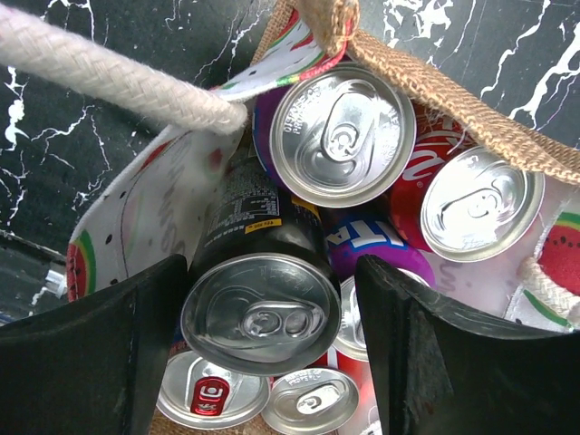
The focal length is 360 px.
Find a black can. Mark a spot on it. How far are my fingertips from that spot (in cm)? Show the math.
Where the fingertips would meet: at (271, 261), depth ~ 14.9 cm
Black can: at (260, 316), depth ~ 12.0 cm
Forward = object depth - fingertip depth = 12.0 - 14.9 = -2.9 cm
Right of the fingertips ~ -0.2 cm
Down from the fingertips ~ 1.5 cm
Straight-line distance = sqrt(forward**2 + right**2 + down**2) = sqrt((-2.9)**2 + (-0.2)**2 + 1.5**2) = 3.3 cm
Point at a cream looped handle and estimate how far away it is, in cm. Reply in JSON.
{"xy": [39, 49], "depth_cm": 6.1}
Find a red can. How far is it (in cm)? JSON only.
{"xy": [441, 138], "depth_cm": 14.3}
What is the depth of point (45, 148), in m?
0.232
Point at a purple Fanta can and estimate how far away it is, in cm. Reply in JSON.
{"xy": [357, 231], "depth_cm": 17.6}
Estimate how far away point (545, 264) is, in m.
0.152
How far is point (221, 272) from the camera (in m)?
0.113
